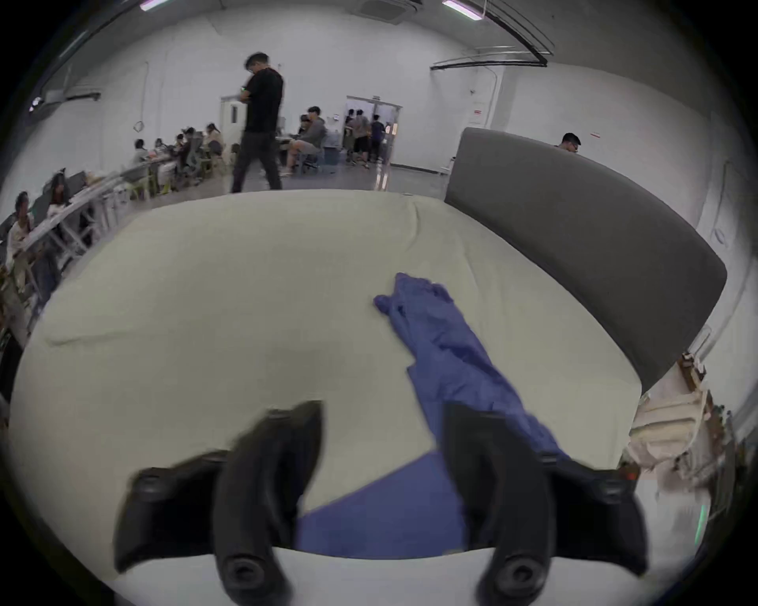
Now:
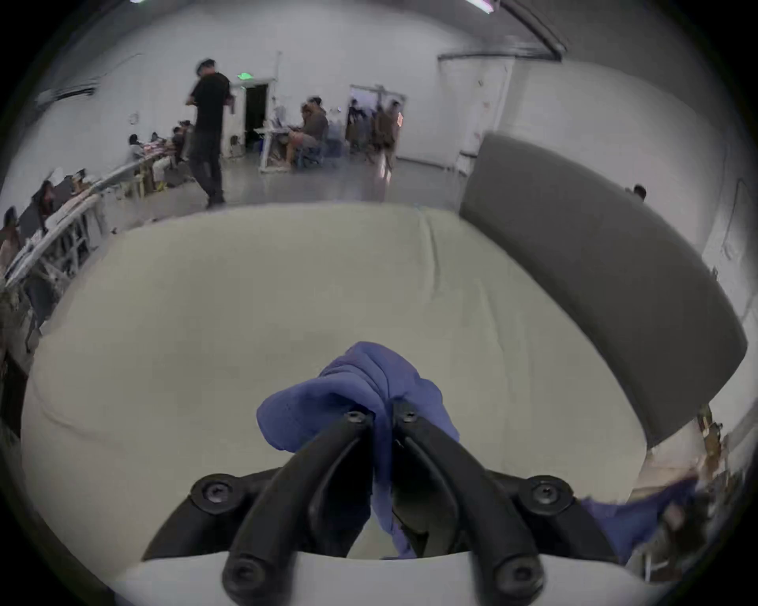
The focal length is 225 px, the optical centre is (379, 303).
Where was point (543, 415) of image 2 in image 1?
[522, 331]
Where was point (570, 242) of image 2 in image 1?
[539, 208]
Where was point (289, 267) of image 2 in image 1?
[296, 225]
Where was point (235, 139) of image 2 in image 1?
[236, 146]
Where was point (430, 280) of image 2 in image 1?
[413, 236]
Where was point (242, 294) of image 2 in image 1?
[257, 240]
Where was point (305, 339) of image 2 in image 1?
[308, 263]
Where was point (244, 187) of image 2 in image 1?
[247, 190]
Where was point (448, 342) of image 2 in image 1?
[427, 271]
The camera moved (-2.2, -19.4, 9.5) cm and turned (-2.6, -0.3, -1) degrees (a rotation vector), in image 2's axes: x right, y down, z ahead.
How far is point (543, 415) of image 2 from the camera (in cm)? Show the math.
Match in image 1: (522, 331)
Lens distortion: too large to triangulate
Estimated depth ≈ 36.7 cm
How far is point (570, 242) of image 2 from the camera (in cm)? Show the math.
Match in image 1: (539, 208)
Lens distortion: too large to triangulate
Estimated depth ≈ 61.3 cm
